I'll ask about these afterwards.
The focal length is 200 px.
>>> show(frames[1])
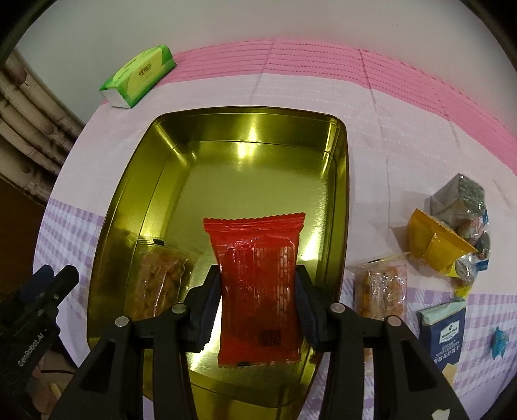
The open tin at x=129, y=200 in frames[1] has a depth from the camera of 17 cm.
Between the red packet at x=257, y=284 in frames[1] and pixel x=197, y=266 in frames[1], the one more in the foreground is the red packet at x=257, y=284 in frames[1].
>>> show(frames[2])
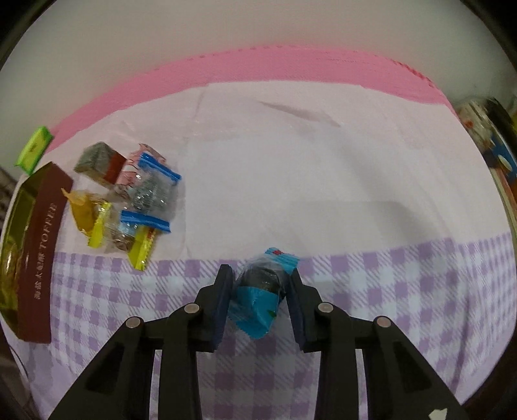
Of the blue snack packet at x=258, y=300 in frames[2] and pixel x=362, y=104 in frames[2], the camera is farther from pixel x=362, y=104 in frames[2].
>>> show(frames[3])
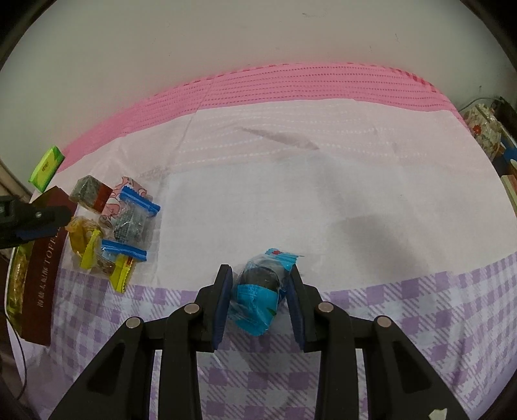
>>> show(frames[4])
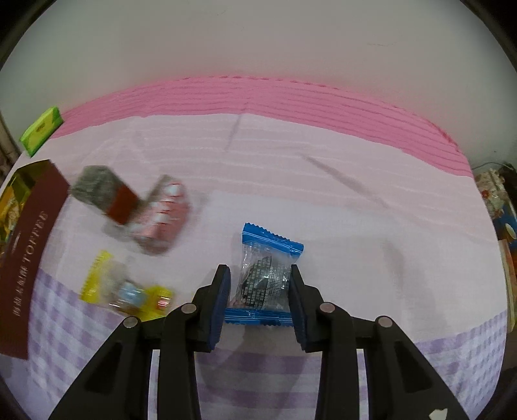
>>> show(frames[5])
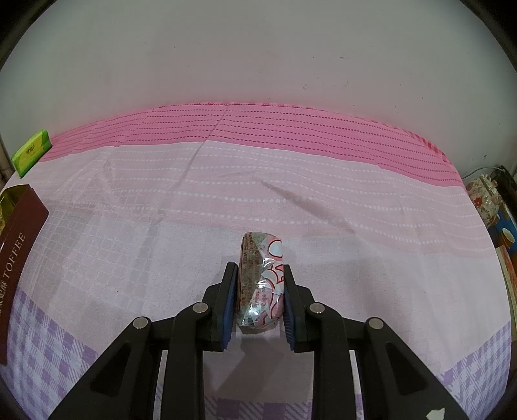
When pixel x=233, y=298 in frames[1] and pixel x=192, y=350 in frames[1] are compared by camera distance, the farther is pixel x=233, y=298 in frames[1].
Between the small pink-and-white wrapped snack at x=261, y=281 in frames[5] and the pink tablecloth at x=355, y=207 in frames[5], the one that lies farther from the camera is the pink tablecloth.
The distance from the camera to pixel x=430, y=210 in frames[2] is 12 cm.
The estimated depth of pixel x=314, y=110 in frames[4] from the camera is 24 cm.
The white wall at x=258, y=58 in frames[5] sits 24 cm from the camera.
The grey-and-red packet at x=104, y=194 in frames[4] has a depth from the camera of 9 cm.
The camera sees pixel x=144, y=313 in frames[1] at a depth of 13 cm.
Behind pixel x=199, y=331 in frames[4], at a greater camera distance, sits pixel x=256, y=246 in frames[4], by 5 cm.
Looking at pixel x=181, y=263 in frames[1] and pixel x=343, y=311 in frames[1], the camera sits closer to pixel x=343, y=311 in frames[1].
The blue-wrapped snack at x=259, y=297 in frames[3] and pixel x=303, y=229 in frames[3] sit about 6 cm from each other.
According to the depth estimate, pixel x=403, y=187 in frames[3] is 13 cm from the camera.
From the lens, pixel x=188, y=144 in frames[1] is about 20 cm away.
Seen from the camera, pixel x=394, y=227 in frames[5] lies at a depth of 15 cm.
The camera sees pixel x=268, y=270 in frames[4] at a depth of 11 cm.
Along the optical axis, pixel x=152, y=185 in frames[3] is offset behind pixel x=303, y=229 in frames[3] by 5 cm.
